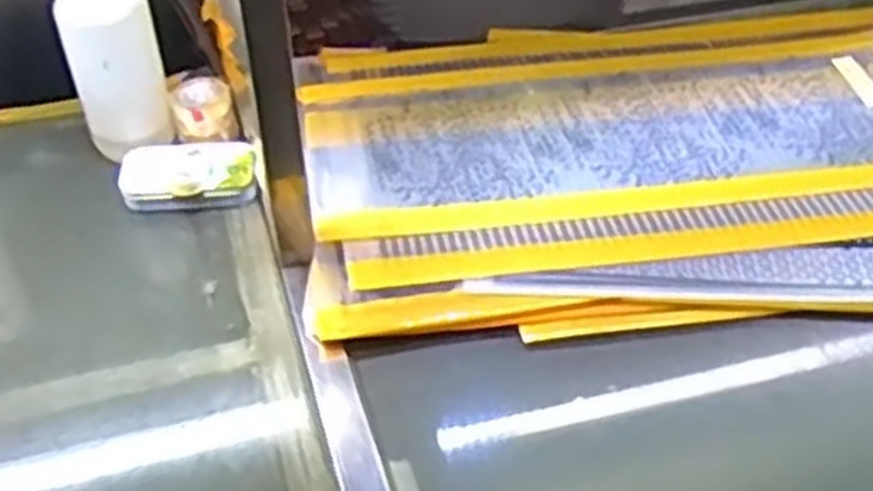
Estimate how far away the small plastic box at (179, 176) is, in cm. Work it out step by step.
Endpoints: (117, 181), (258, 171)
Physical size ≈ 11.9 cm
Size in the image = √((258 − 117)² + (181 − 171)²) = 141 px
Focal length ≈ 1000 px
Depth = focal length × physical size / size in the image = 1000 × 11.9 / 141 = 84.4 cm
